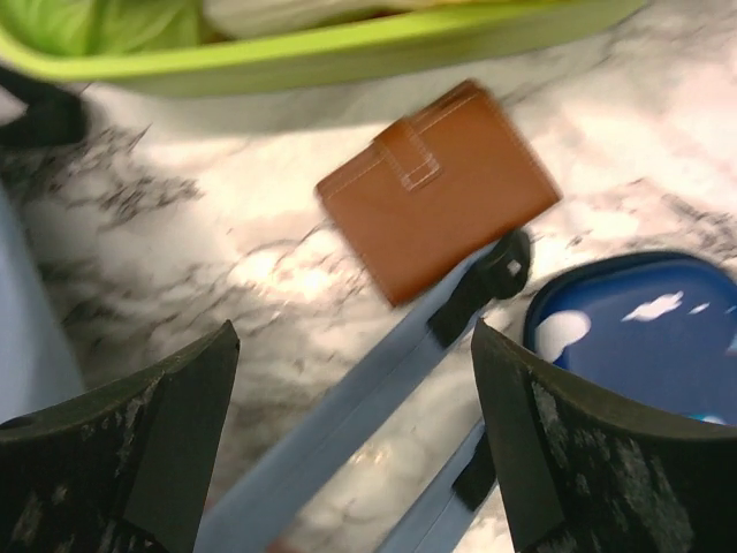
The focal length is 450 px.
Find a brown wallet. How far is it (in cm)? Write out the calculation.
Position in the image: (449, 179)
Edges: (351, 245), (518, 134)
Span in the image = sqrt((518 - 351)^2 + (245 - 134)^2) = 201 px
Real span ≈ 10.2 cm
Depth = focal length * real span / span in the image = 450 * 10.2 / 201 = 22.8 cm
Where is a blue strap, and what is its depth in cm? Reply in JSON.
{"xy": [303, 469], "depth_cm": 19.3}
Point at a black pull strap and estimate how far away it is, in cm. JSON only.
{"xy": [54, 118], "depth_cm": 27.4}
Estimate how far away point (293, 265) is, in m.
0.260
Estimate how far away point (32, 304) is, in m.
0.198
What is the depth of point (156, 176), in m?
0.277
